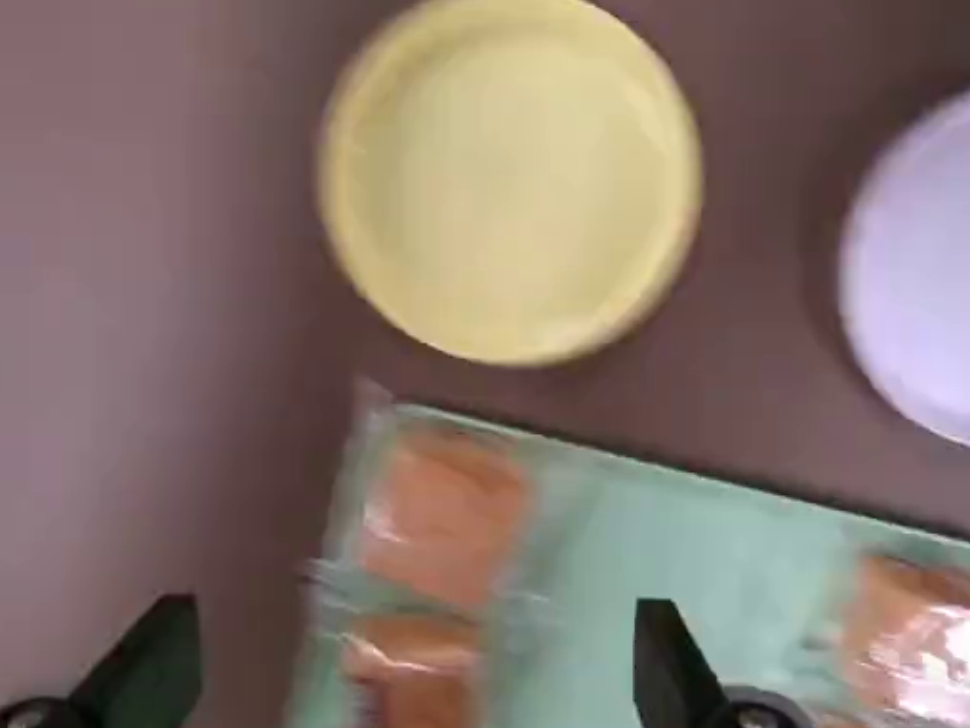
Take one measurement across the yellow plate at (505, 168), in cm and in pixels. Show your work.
Real span ≈ 19.8 cm
Edge pixels: (317, 174), (702, 174)
Span in the image = 702 - 317 = 385 px
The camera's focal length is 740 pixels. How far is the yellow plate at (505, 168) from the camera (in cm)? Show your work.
Depth = focal length * real span / span in the image = 740 * 19.8 / 385 = 38.1 cm
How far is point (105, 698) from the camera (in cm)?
10.7
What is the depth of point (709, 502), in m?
0.408
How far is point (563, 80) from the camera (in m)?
0.375
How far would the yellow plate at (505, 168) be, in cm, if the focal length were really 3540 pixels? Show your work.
Depth = focal length * real span / span in the image = 3540 * 19.8 / 385 = 182.1 cm
